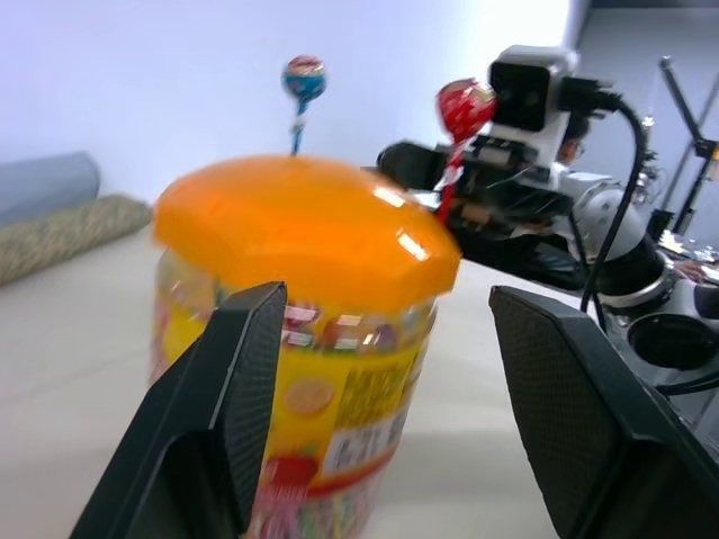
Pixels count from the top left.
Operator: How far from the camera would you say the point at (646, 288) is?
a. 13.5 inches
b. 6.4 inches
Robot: a.
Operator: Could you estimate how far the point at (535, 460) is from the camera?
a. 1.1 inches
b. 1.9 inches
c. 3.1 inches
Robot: c.
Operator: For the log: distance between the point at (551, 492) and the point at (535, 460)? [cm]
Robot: 0.7 centimetres
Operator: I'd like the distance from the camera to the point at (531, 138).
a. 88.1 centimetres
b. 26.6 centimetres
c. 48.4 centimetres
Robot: b.
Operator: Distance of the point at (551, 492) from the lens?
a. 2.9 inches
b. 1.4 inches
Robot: a.
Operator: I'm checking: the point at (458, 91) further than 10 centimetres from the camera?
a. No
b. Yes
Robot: b.
